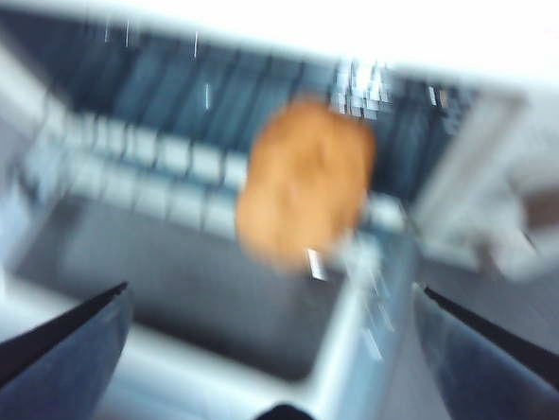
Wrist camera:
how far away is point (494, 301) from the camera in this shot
11.3 inches
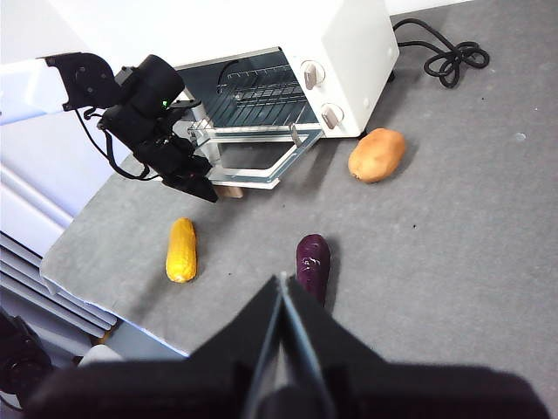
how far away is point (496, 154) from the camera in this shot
20.2 inches
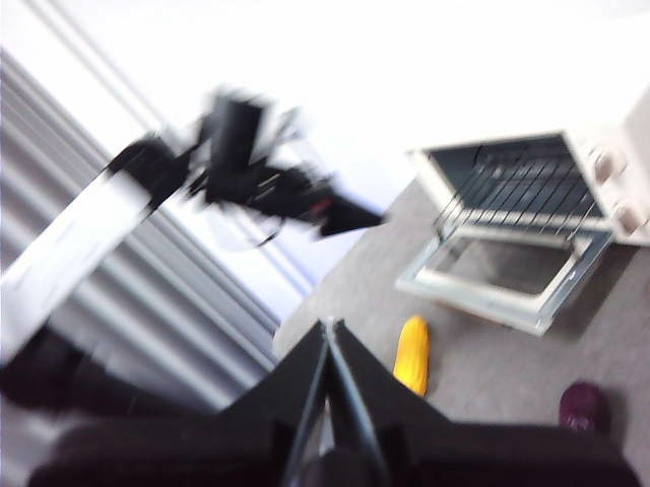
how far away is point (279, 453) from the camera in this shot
2.4 inches
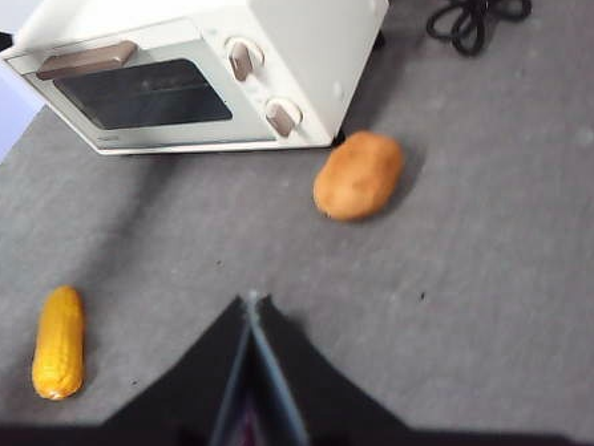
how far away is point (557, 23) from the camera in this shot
22.7 inches
